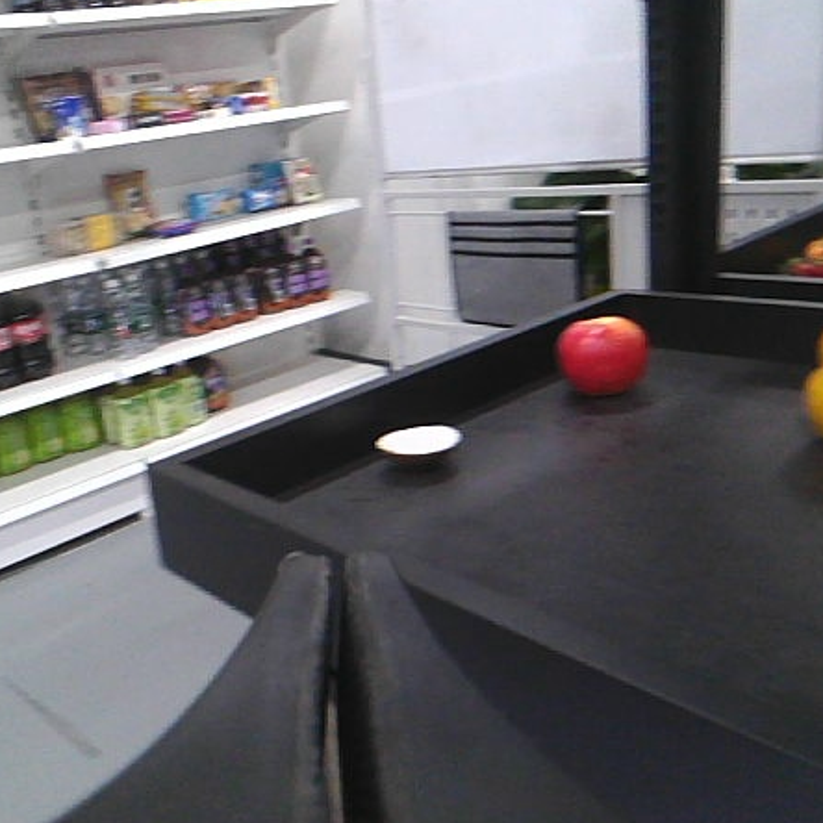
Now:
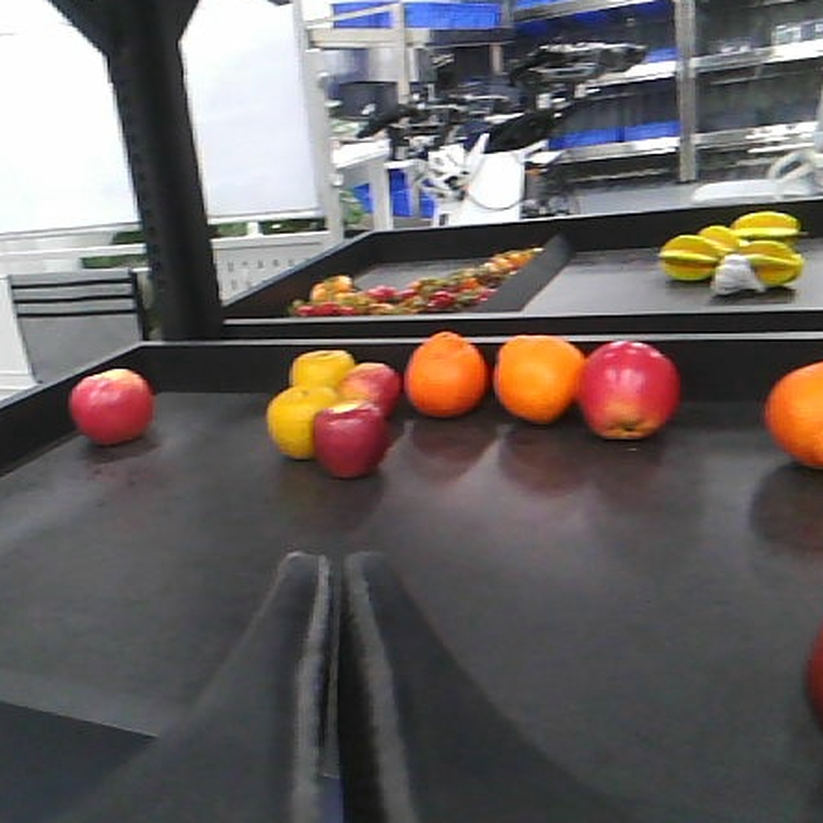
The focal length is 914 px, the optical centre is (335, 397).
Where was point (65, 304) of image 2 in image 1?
[502, 244]
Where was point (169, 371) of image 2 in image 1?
[656, 324]
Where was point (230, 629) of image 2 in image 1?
[807, 637]
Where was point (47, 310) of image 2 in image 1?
[483, 249]
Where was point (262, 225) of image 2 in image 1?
[740, 169]
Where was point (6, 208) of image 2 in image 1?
[457, 144]
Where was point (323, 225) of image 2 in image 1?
[821, 172]
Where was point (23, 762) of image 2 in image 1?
[603, 737]
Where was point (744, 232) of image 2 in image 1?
out of view
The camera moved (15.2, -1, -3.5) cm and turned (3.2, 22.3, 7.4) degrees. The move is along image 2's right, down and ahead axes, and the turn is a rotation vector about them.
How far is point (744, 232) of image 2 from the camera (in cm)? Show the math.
Match in image 1: out of view, so can't triangulate
Estimated depth ≈ 156.6 cm
